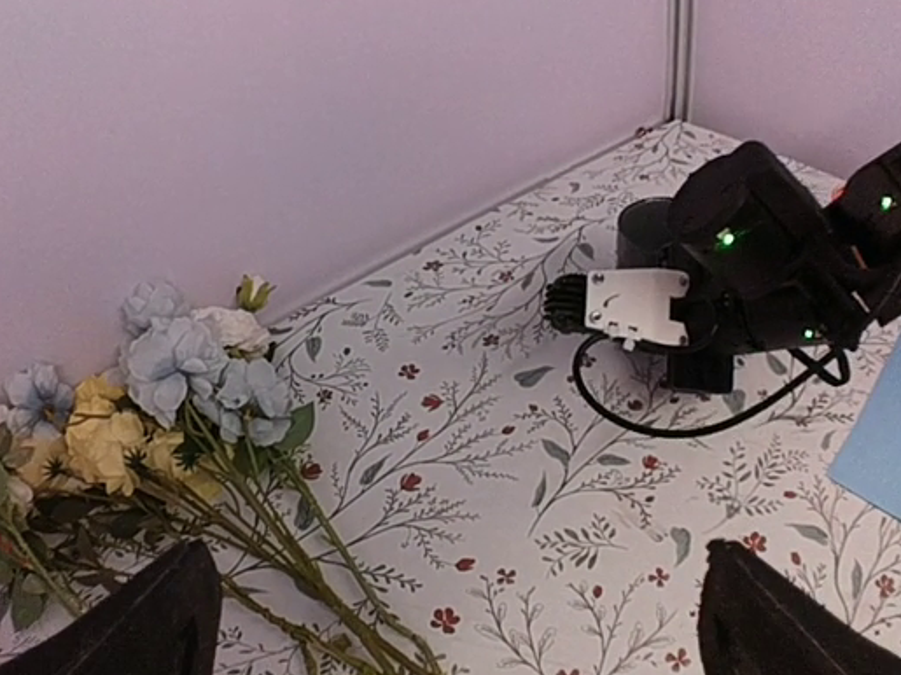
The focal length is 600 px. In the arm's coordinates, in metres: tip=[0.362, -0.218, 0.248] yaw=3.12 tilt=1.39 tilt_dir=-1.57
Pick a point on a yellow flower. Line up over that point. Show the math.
Yellow flower: pixel (100, 441)
Going straight down, the gripper lands: below the picture
Gap right in the picture ≈ -0.268 m
Gap up in the picture ≈ 0.177 m
Picture right, in the arm's axes = (cos(yaw), sin(yaw)) = (cos(3.12), sin(3.12)) = (-1.000, 0.022)
Picture up, in the arm's axes = (-sin(yaw), cos(yaw)) = (-0.022, -1.000)
Move = gap right · picture right + gap up · picture up = -0.268 · (-1.000, 0.022) + 0.177 · (-0.022, -1.000) = (0.264, -0.183) m
Goal = tip + move = (0.362, -0.218) + (0.264, -0.183) = (0.626, -0.401) m
Distance to move = √(0.264² + (-0.183)²) = 0.321 m
Lined up before moving (within 0.02 m)? 0.321 ≥ 0.02, so no
